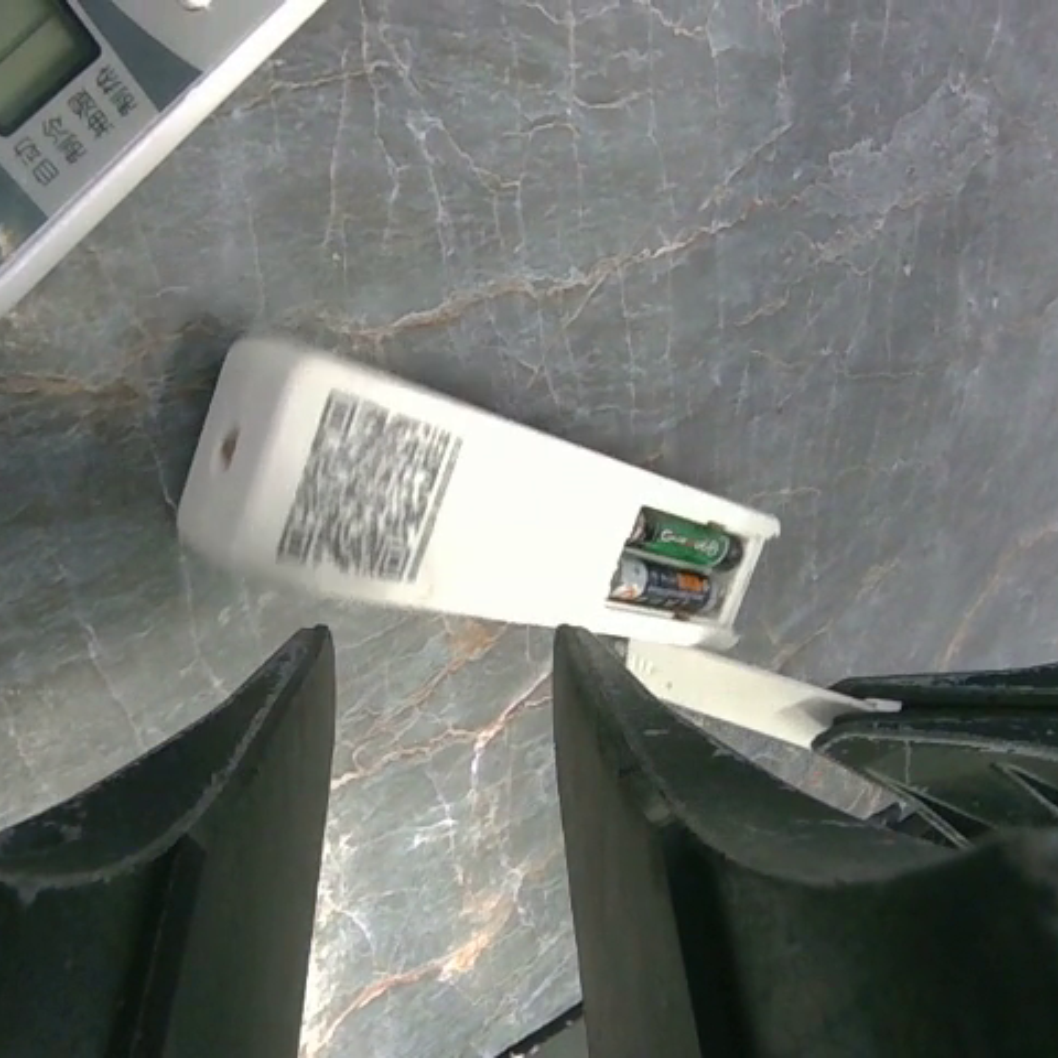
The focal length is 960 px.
Prompt: How broad is the remote control in millimeters? Return JSON.
Response: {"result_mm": 35}

Prompt: Which is closest to the camera between the label and the remote control? Return JSON.
Response: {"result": "label"}

